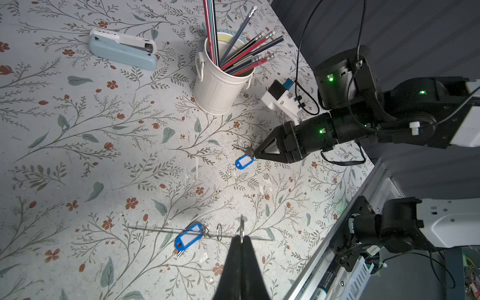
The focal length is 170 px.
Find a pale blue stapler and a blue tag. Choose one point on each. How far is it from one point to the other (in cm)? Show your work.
Pale blue stapler: at (119, 47), depth ~ 30.1 cm
Blue tag: at (242, 163), depth ~ 36.2 cm
Gap across the image ~ 29.7 cm
Depth gap = 36.2 - 30.1 = 6.1 cm
Total distance = sqrt(gap across the image**2 + depth gap**2) = sqrt(29.7**2 + 6.1**2) = 30.3 cm
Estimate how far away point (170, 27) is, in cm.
40.1
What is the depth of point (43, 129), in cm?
24.1
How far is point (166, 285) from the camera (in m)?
0.242
